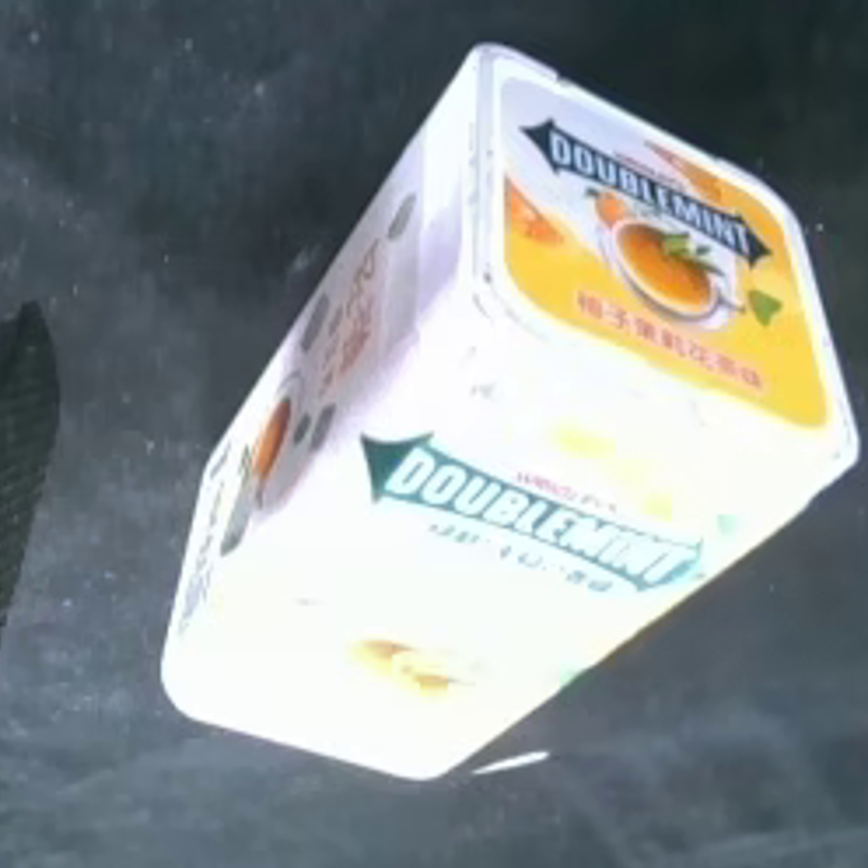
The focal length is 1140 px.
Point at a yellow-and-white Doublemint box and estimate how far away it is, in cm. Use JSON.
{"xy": [544, 421], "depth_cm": 9.2}
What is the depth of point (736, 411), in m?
0.092
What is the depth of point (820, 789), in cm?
22.8
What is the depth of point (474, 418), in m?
0.092
